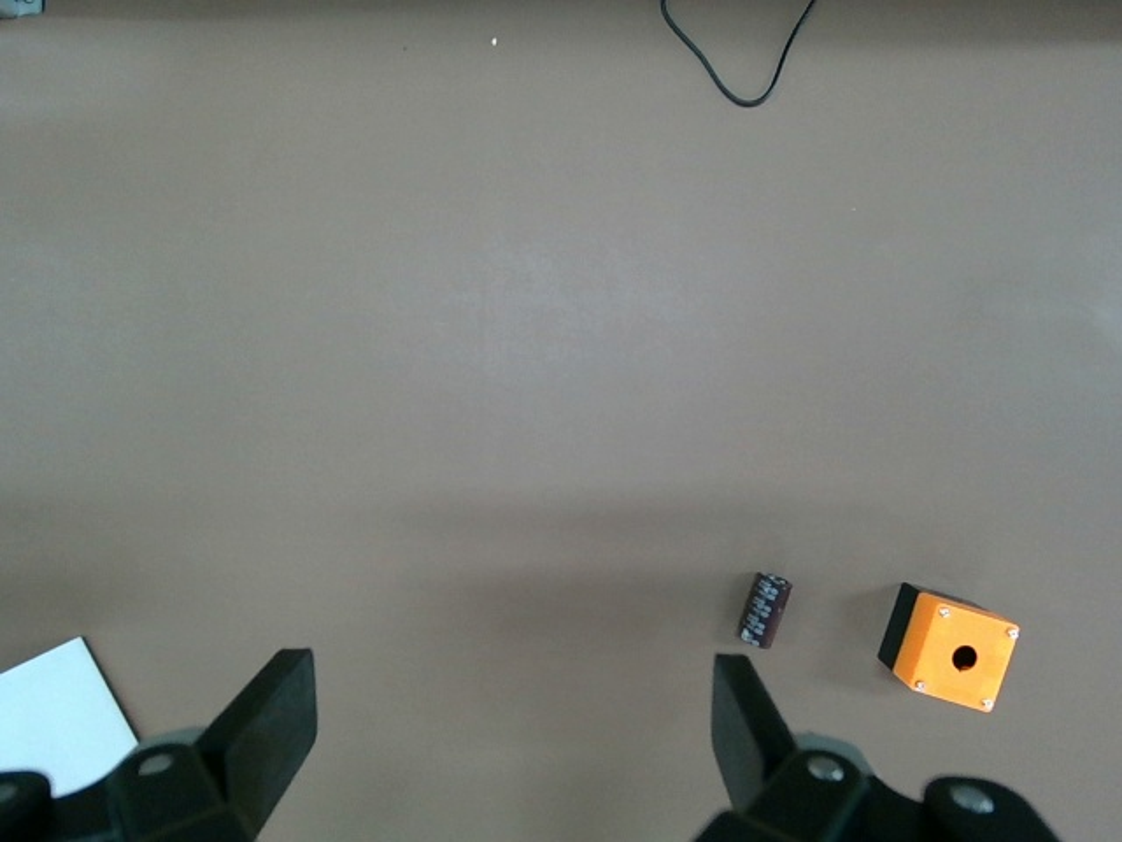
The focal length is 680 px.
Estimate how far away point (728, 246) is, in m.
0.60
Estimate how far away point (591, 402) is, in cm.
61.2
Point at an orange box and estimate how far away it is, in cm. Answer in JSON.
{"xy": [949, 648], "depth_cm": 55.8}
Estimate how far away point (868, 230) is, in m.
0.60
